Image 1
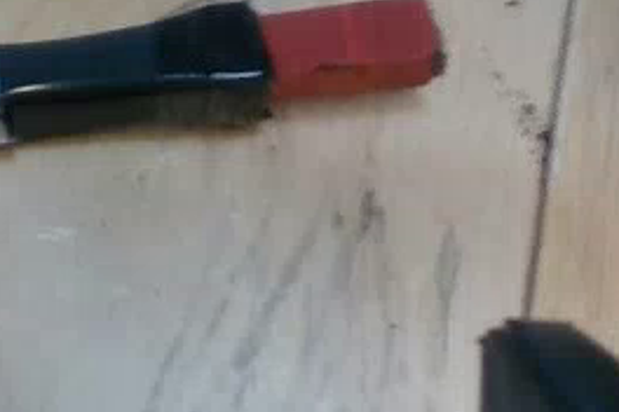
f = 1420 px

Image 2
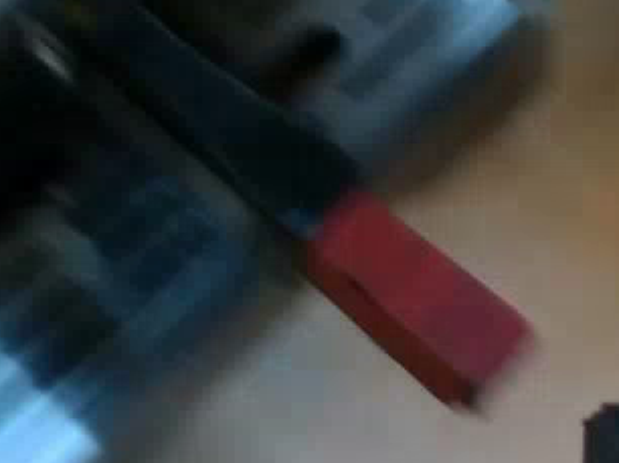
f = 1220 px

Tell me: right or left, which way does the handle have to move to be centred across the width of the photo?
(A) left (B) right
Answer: A
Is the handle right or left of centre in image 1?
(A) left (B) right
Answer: A
